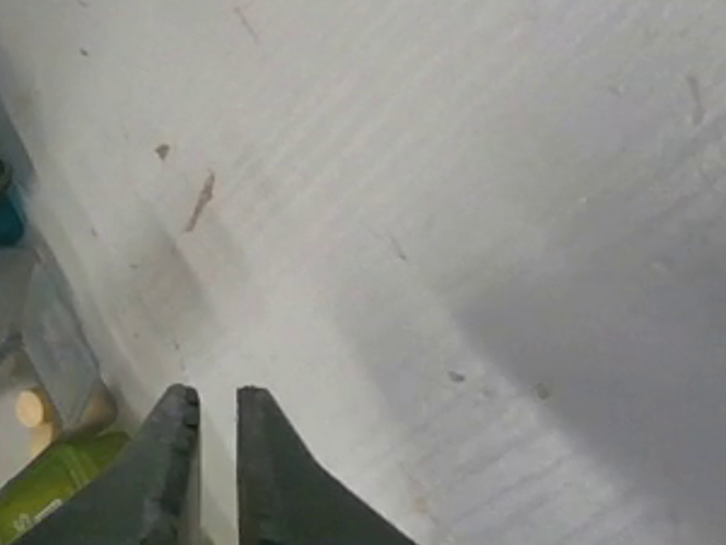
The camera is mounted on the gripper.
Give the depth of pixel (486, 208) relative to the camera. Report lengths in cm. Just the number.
17.5
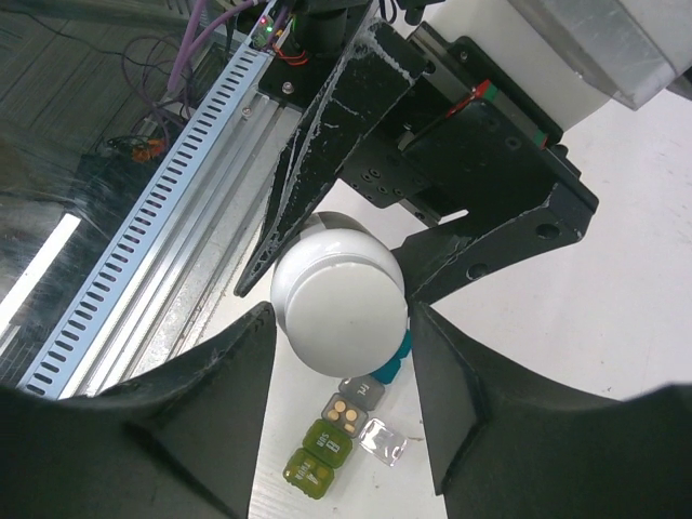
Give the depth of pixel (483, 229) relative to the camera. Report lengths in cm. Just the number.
16.0
